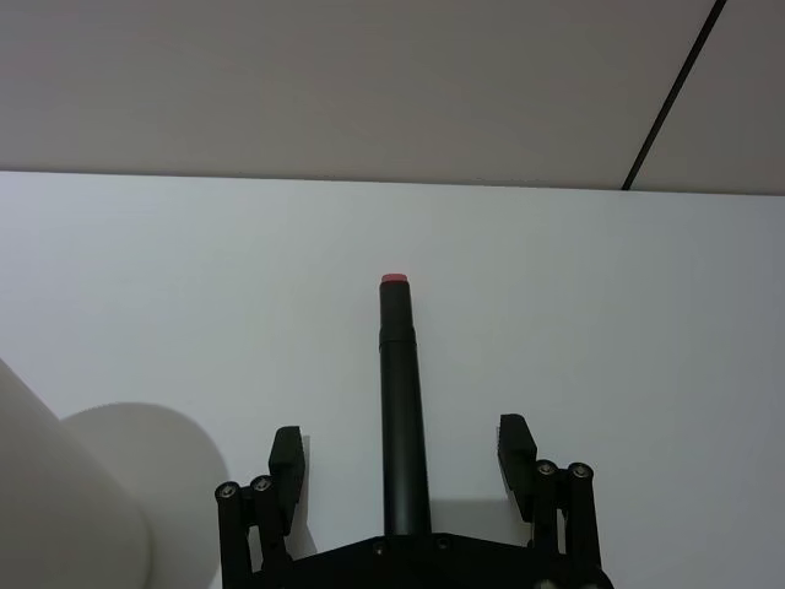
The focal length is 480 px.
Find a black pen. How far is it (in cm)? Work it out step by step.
Position in the image: (399, 393)
Opposite edges: (381, 405), (420, 403)
Span in pixels = √((420 − 381)² + (405 − 403)²) = 39 px
True span ≈ 1.5 cm
Depth = focal length × true span / span in pixels = 480 × 1.5 / 39 = 18.5 cm
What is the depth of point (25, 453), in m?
0.091
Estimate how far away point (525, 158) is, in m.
0.261
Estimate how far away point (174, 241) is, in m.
0.248
